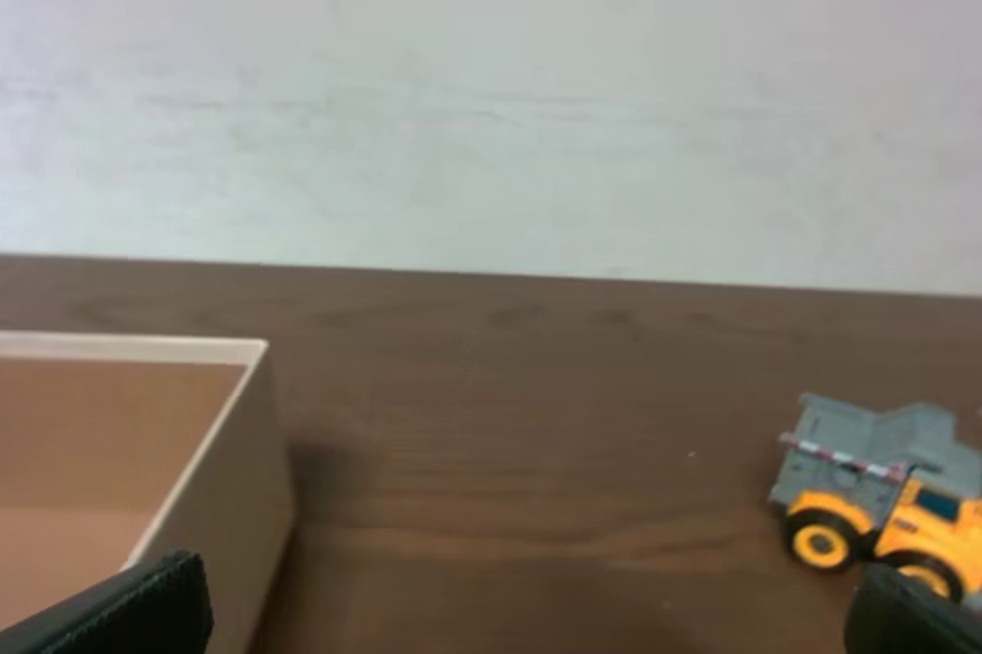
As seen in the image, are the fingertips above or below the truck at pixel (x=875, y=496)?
below
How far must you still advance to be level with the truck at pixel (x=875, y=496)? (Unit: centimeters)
17.9
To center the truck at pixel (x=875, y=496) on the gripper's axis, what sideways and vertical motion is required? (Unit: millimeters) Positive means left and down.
[-160, 106]
